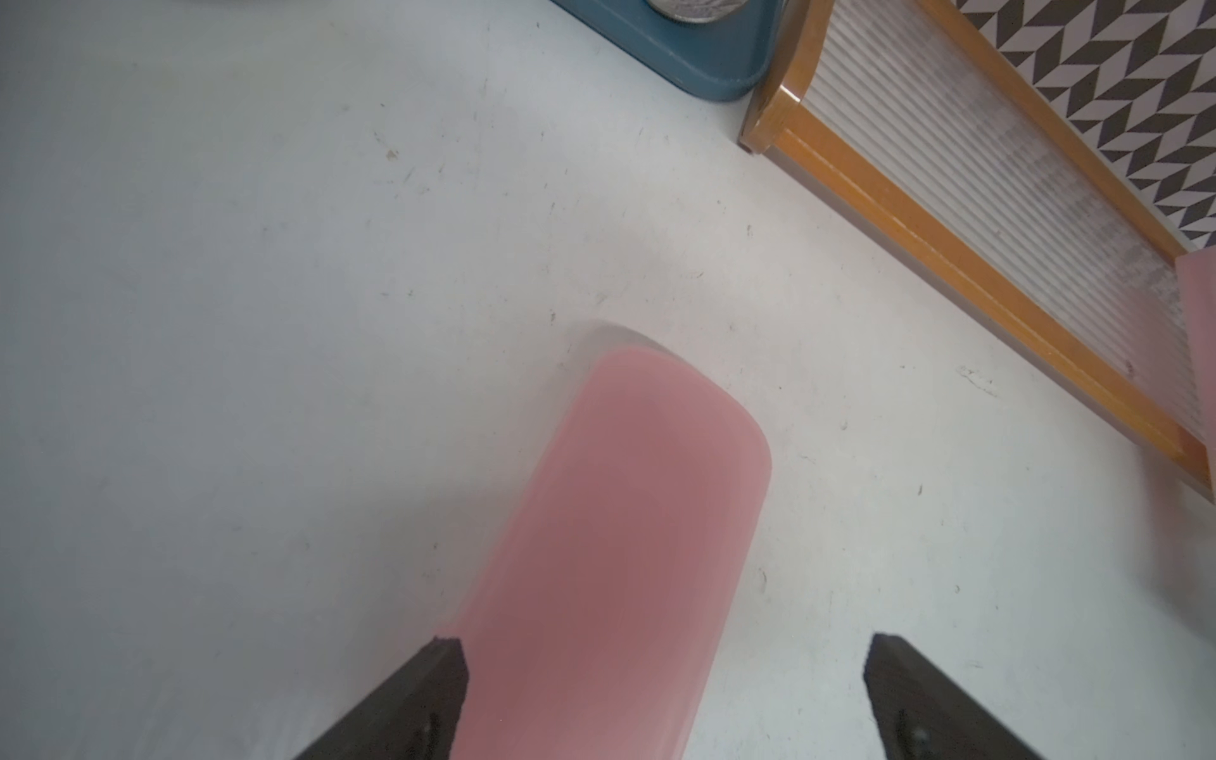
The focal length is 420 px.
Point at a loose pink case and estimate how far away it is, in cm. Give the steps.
Position in the image: (632, 526)
Opposite edges: (502, 538), (729, 611)
Size in the image = sqrt((729 - 502)^2 + (611 - 538)^2) = 238 px
Real size ≈ 8.1 cm
Distance from the camera = focal length * real size / size in the image = 420 * 8.1 / 238 = 14.3 cm
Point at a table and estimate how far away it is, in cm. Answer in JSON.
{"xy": [263, 263], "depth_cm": 12.3}
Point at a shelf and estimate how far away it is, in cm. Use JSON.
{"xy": [921, 240], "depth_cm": 21.1}
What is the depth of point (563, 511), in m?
0.138
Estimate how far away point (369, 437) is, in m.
0.124
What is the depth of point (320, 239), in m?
0.129
